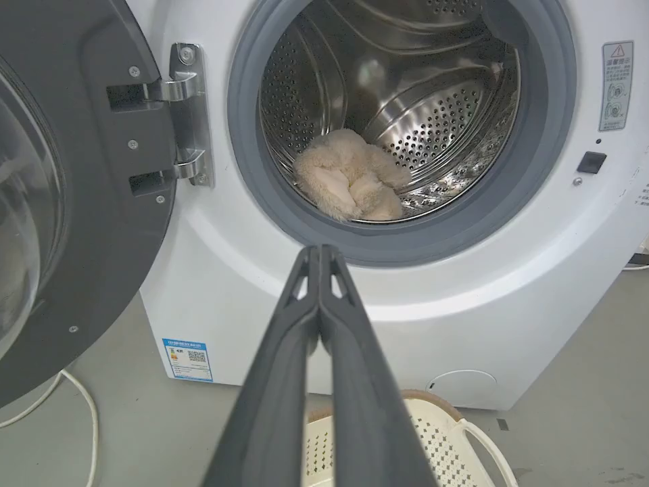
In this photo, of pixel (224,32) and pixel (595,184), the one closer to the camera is pixel (224,32).
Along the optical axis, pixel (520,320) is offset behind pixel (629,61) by 6.6 inches.
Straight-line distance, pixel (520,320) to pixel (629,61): 12.5 inches.
